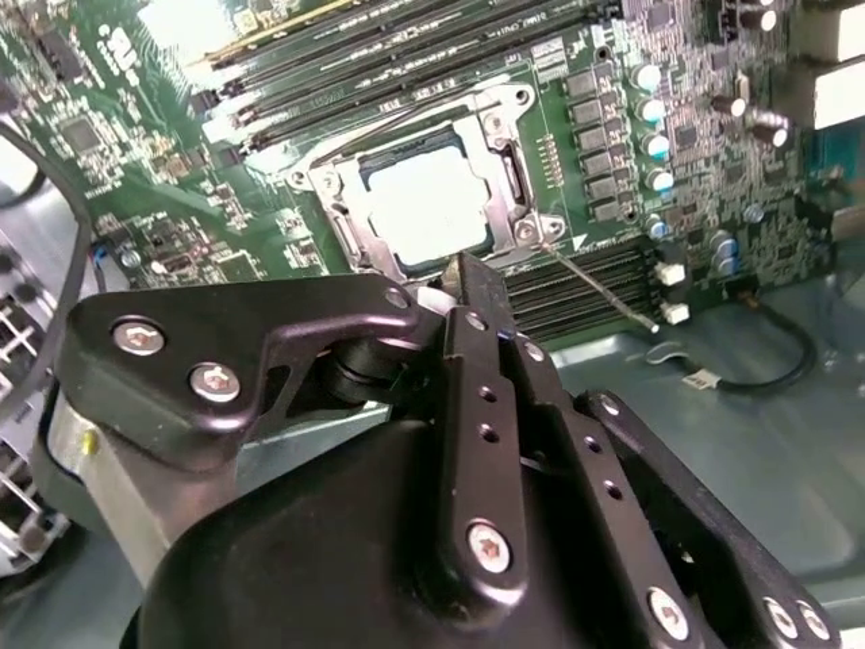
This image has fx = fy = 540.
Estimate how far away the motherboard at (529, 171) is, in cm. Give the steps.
Physical span ≈ 30.7 cm
Edges: (64, 171), (806, 171)
Apparent span = 806 − 64 = 742 px
Depth = focal length × physical span ÷ apparent span = 540 × 30.7 ÷ 742 = 22.3 cm
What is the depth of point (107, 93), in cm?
20.4
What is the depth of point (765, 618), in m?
0.079
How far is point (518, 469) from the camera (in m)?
0.081
